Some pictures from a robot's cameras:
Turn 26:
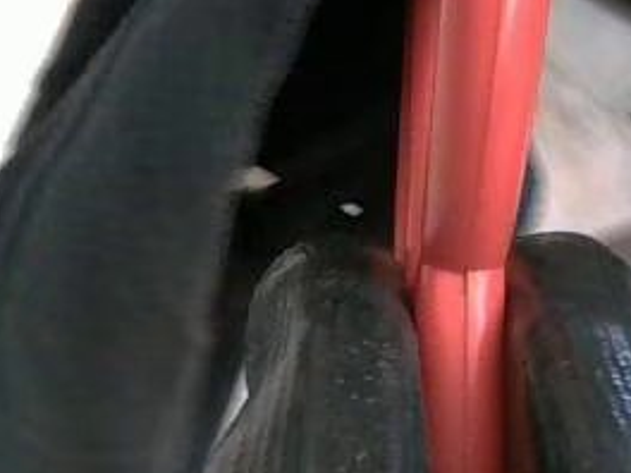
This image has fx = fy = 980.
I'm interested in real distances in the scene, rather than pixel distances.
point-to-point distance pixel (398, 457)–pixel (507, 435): 0.016m
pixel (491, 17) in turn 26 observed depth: 0.075m
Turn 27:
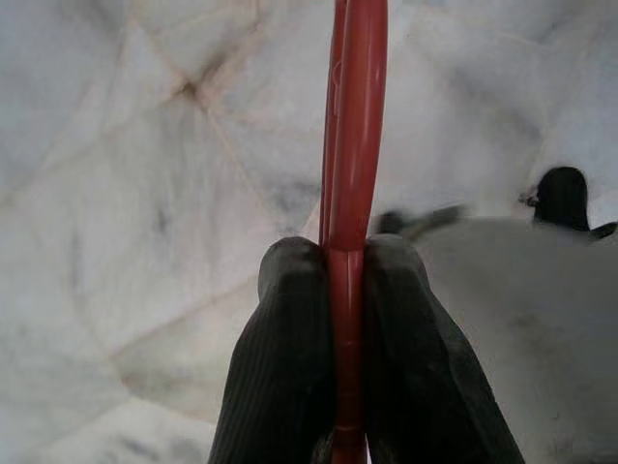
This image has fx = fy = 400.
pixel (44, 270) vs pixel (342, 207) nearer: pixel (342, 207)
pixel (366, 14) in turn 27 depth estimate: 0.072m
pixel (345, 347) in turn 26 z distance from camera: 0.071m
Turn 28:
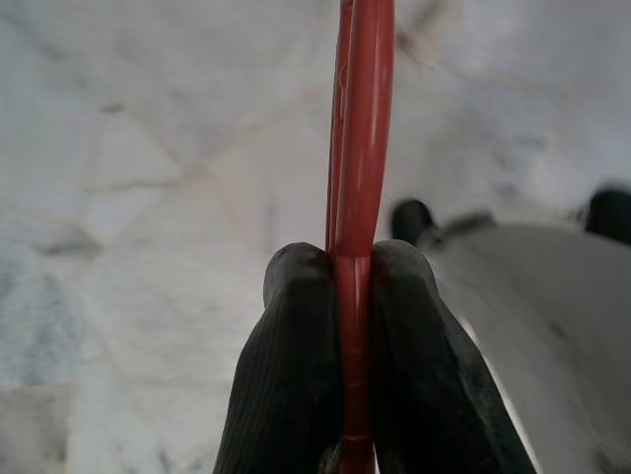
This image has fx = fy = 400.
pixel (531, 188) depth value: 0.602m
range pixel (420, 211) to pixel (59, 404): 0.692m
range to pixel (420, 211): 0.598m
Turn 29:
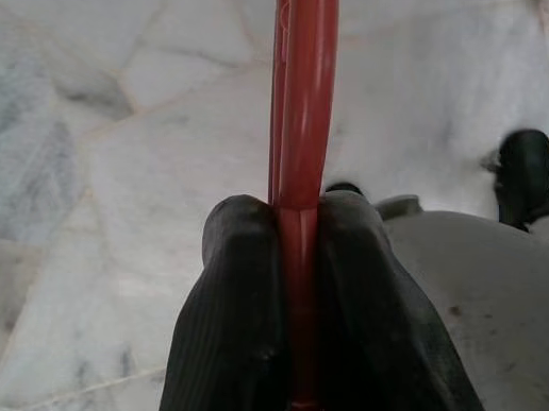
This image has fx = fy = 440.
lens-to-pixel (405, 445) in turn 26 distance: 0.064m
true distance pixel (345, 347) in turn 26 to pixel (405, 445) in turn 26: 0.009m
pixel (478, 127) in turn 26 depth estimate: 0.078m
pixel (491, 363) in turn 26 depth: 0.079m
